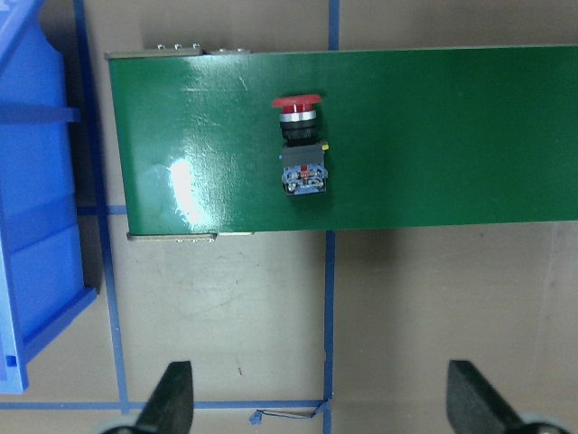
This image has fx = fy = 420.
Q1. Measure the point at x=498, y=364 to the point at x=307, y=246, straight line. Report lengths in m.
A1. Around 0.265 meters, point to point.

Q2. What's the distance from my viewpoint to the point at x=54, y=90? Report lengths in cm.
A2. 38.2 centimeters.

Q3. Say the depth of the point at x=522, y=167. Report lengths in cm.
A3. About 36.2 centimeters.

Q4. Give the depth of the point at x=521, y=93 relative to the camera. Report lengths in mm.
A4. The depth is 347 millimeters.

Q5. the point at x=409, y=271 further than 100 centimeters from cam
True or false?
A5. False.

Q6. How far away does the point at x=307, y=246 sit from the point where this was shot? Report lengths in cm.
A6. Its depth is about 45.2 centimeters.

